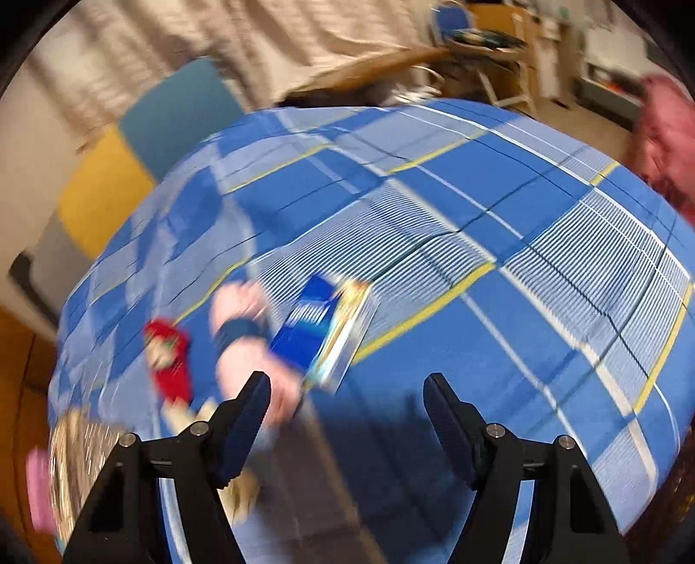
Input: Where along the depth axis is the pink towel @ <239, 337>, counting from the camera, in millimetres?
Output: 184 millimetres
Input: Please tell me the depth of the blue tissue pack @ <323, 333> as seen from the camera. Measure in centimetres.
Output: 17.6 centimetres
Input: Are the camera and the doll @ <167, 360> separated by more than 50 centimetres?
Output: no
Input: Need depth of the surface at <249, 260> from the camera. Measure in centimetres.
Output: 28.3 centimetres
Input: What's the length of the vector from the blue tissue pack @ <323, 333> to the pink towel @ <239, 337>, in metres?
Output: 0.064 metres
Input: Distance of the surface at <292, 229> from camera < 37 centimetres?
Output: yes
